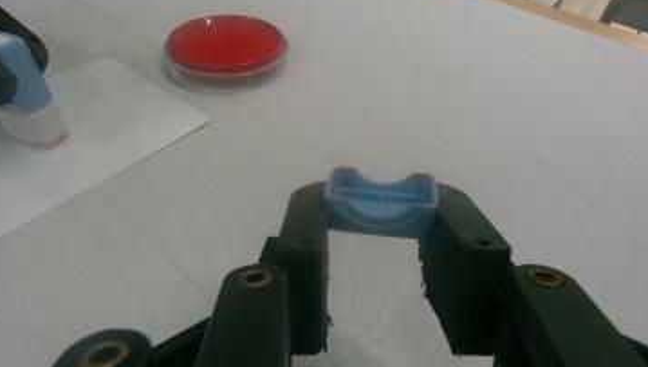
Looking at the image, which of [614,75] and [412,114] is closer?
[412,114]

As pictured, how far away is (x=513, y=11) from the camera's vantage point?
36.5 cm

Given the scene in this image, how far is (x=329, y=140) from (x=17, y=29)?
16.1cm

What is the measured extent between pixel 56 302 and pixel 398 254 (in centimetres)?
13.2

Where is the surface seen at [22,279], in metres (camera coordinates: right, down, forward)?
(-0.115, 0.036, 0.152)

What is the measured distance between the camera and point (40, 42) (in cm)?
19.7

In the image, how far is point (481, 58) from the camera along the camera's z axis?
29.7cm

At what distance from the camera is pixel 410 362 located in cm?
13.5

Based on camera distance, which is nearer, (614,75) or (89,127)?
(89,127)

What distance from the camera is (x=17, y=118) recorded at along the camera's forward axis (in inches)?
7.55

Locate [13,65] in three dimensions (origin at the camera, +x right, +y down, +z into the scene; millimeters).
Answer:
(-136, -51, 178)

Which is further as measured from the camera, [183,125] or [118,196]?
[183,125]

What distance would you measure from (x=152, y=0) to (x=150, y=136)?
0.185 m

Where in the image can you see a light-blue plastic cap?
(381, 201)

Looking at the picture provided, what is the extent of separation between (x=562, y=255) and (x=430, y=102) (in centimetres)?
12.4

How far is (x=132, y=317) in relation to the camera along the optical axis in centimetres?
14.3

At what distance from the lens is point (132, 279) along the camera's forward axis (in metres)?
0.154

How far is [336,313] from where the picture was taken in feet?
0.483
